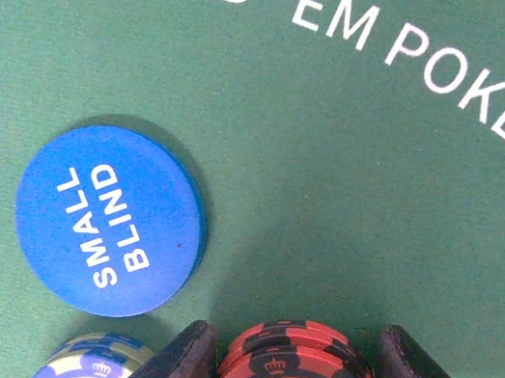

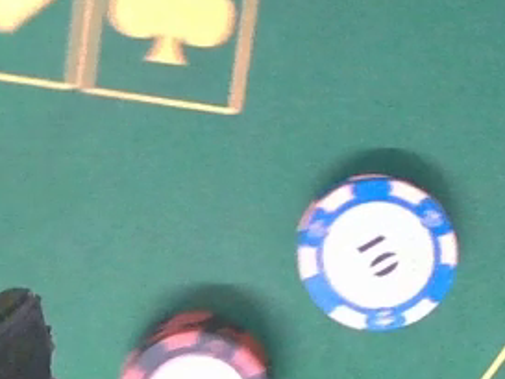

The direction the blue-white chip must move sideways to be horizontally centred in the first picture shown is right.
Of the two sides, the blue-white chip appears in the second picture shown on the right.
